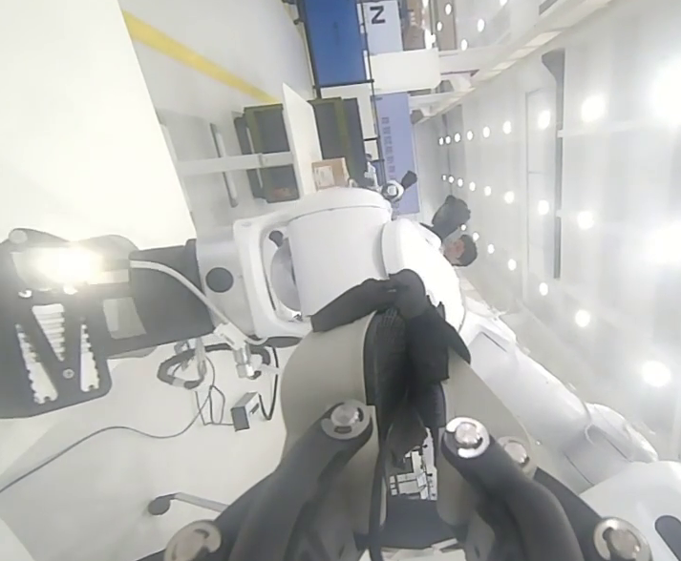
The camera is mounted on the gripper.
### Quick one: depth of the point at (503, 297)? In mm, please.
Close to 6818 mm.

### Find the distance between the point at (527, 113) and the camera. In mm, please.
About 6474 mm.

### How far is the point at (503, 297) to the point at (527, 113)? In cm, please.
About 288.1 cm.

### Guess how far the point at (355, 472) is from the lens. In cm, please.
About 8.8 cm from the camera.

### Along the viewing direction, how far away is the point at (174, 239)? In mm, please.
Depth: 652 mm.

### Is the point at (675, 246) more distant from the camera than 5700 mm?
No.

